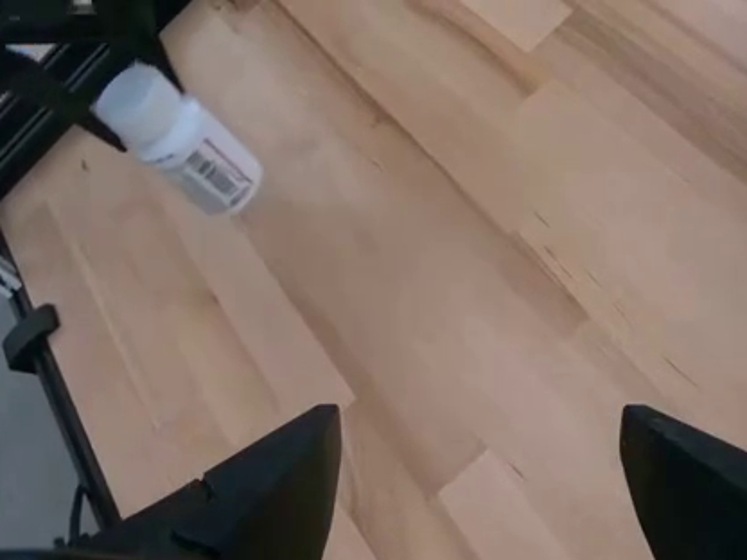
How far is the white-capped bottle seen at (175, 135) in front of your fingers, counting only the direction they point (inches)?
about 10.2 in
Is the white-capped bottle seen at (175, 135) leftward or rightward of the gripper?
left
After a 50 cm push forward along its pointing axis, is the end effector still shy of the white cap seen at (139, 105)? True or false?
false
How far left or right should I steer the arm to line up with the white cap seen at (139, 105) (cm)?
left 17.2 cm
